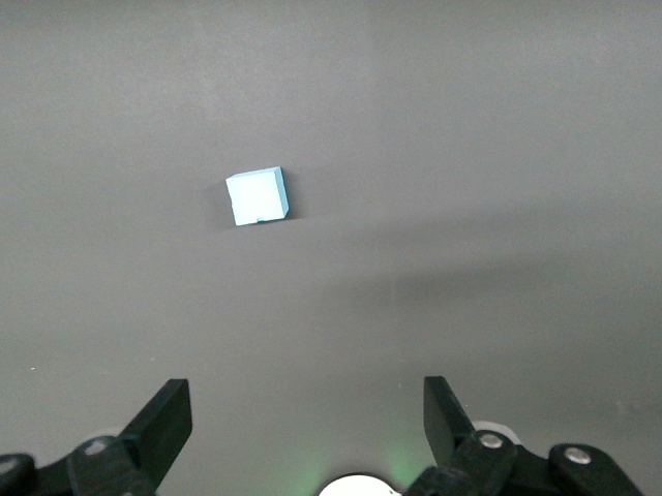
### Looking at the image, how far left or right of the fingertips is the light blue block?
8.6 cm to the left, more or less.

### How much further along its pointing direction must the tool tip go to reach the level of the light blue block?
About 33.6 cm, forward only.

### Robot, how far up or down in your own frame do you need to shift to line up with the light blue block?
Should be 10.7 cm up.

